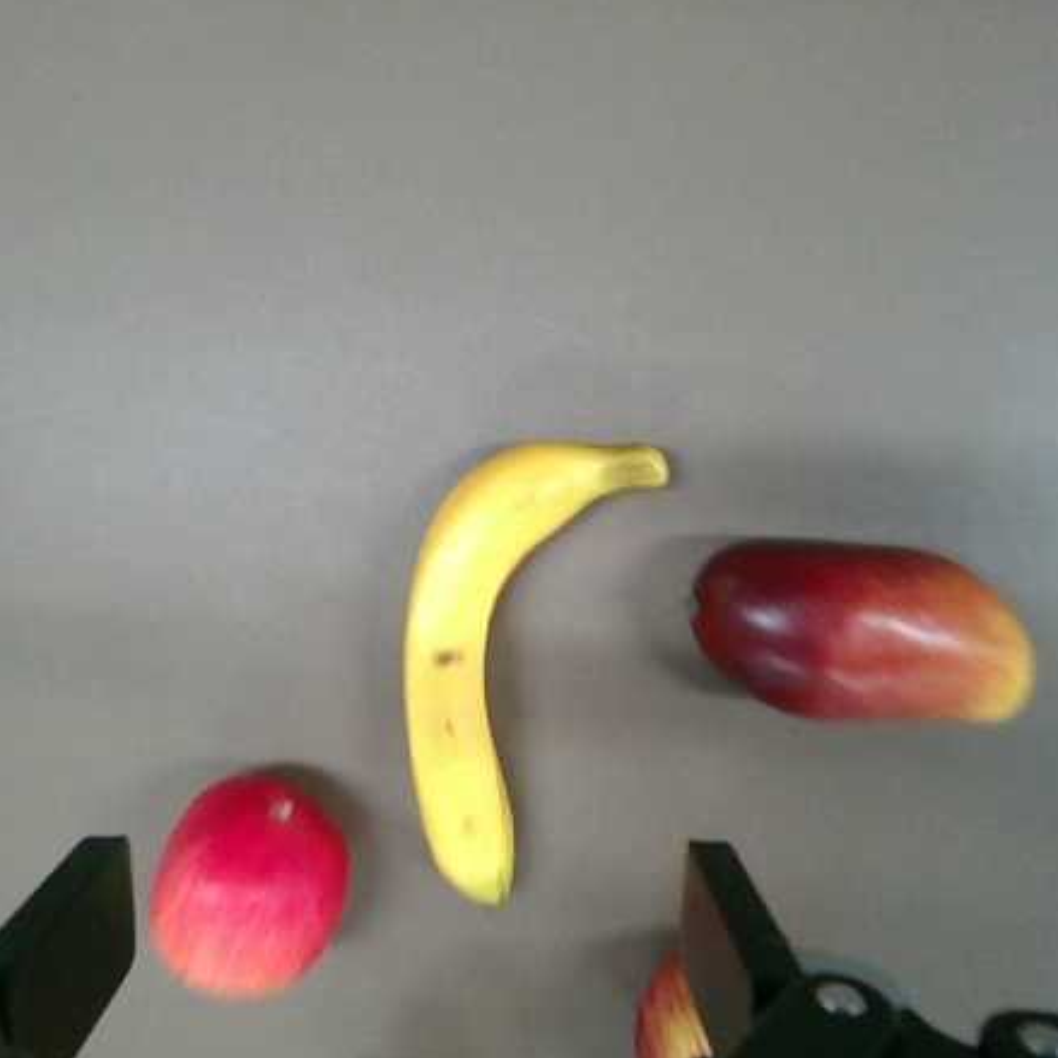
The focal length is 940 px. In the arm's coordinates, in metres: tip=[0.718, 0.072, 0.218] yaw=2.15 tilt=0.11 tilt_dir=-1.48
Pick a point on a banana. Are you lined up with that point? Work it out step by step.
Banana: pixel (473, 671)
Spot straight below the gripper: (488, 678)
Error right in the image ~ -0.005 m
Error up in the image ~ 0.005 m
Image right, in the arm's axes = (cos(yaw), sin(yaw)) = (cos(2.15), sin(2.15)) = (-0.547, 0.837)
Image up, in the arm's axes = (-sin(yaw), cos(yaw)) = (-0.837, -0.547)
Move = error right * image right + error up * image up = -0.005 * (-0.547, 0.837) + 0.005 * (-0.837, -0.547) = (-0.001, -0.007) m
New position = tip + move = (0.718, 0.072) + (-0.001, -0.007) = (0.717, 0.065) m
Distance to move = sqrt((-0.001)**2 + (-0.007)**2) = 0.007 m
Lined up (within 0.02 m)? 0.007 < 0.02, so yes
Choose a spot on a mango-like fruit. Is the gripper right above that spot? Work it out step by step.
Mango-like fruit: pixel (859, 630)
Spot straight below the gripper: (488, 678)
Error right in the image ~ 0.128 m
Error up in the image ~ 0.022 m
Image right, in the arm's axes = (cos(yaw), sin(yaw)) = (cos(2.15), sin(2.15)) = (-0.547, 0.837)
Image up, in the arm's axes = (-sin(yaw), cos(yaw)) = (-0.837, -0.547)
Move = error right * image right + error up * image up = 0.128 * (-0.547, 0.837) + 0.022 * (-0.837, -0.547) = (-0.088, 0.095) m
New position = tip + move = (0.718, 0.072) + (-0.088, 0.095) = (0.630, 0.167) m
Distance to move = sqrt((-0.088)**2 + 0.095**2) = 0.129 m
Lined up (within 0.02 m)? 0.129 >= 0.02, so no
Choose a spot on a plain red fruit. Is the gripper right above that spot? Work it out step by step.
Plain red fruit: pixel (247, 885)
Spot straight below the gripper: (488, 678)
Error right in the image ~ -0.087 m
Error up in the image ~ -0.070 m
Image right, in the arm's axes = (cos(yaw), sin(yaw)) = (cos(2.15), sin(2.15)) = (-0.547, 0.837)
Image up, in the arm's axes = (-sin(yaw), cos(yaw)) = (-0.837, -0.547)
Move = error right * image right + error up * image up = -0.087 * (-0.547, 0.837) + (-0.070) * (-0.837, -0.547) = (0.106, -0.035) m
New position = tip + move = (0.718, 0.072) + (0.106, -0.035) = (0.824, 0.037) m
Distance to move = sqrt(0.106**2 + (-0.035)**2) = 0.112 m
Lined up (within 0.02 m)? 0.112 >= 0.02, so no
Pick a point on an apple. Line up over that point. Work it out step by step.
Apple: pixel (659, 1037)
Spot straight below the gripper: (488, 678)
Error right in the image ~ 0.062 m
Error up in the image ~ -0.134 m
Image right, in the arm's axes = (cos(yaw), sin(yaw)) = (cos(2.15), sin(2.15)) = (-0.547, 0.837)
Image up, in the arm's axes = (-sin(yaw), cos(yaw)) = (-0.837, -0.547)
Move = error right * image right + error up * image up = 0.062 * (-0.547, 0.837) + (-0.134) * (-0.837, -0.547) = (0.078, 0.125) m
New position = tip + move = (0.718, 0.072) + (0.078, 0.125) = (0.796, 0.197) m
Distance to move = sqrt(0.078**2 + 0.125**2) = 0.147 m
Lined up to begin with (within 0.02 m)? 0.147 >= 0.02, so no
